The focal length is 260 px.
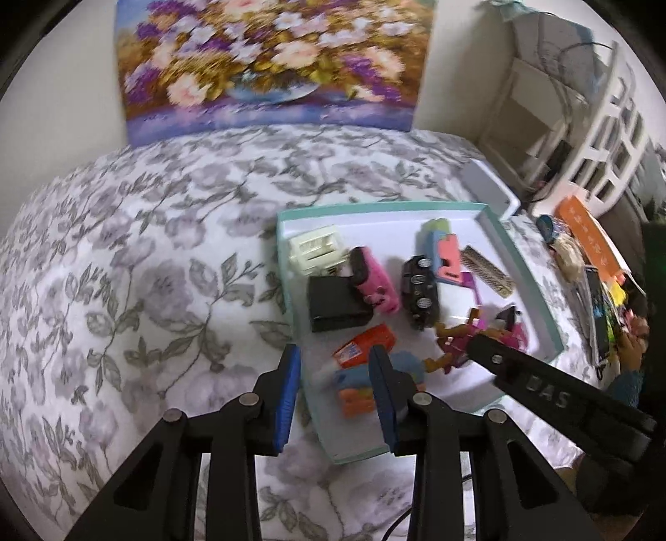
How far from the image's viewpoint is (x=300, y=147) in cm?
36.2

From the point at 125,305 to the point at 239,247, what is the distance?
14.5cm

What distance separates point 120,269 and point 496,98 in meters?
0.83

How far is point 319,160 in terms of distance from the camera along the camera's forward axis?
0.35 metres

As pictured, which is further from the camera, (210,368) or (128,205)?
(128,205)

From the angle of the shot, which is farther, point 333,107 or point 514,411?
point 333,107

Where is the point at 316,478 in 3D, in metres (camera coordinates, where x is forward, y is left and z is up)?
(0.158, 0.012, -0.150)

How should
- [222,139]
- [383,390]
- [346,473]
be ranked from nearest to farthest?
1. [383,390]
2. [346,473]
3. [222,139]

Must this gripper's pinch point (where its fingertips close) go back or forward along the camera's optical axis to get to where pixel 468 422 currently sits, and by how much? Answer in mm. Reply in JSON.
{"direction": "back", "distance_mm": 64}

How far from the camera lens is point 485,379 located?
0.688 ft

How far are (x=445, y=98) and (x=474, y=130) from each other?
0.14m

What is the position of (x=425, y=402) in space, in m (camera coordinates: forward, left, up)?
(0.074, -0.030, -0.038)

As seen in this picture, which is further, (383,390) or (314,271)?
(314,271)

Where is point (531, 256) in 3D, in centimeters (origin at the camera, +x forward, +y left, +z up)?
(31.5, -31.7, 4.6)

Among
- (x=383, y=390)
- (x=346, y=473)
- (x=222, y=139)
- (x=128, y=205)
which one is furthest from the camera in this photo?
(x=222, y=139)

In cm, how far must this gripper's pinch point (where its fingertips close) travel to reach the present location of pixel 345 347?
6.7

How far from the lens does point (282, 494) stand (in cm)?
14.7

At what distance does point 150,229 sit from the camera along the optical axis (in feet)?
0.84

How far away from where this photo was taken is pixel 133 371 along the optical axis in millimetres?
176

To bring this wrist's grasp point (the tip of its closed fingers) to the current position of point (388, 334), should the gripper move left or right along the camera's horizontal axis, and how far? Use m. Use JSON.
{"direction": "right", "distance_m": 0.046}

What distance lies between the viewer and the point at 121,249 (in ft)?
0.78

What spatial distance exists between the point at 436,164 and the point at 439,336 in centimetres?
34.8

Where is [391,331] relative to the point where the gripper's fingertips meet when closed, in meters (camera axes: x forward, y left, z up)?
(0.074, -0.049, -0.003)

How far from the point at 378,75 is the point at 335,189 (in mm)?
271

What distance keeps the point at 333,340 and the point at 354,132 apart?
38.7 cm

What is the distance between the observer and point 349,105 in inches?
15.39

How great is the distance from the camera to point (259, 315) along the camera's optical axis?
223 millimetres
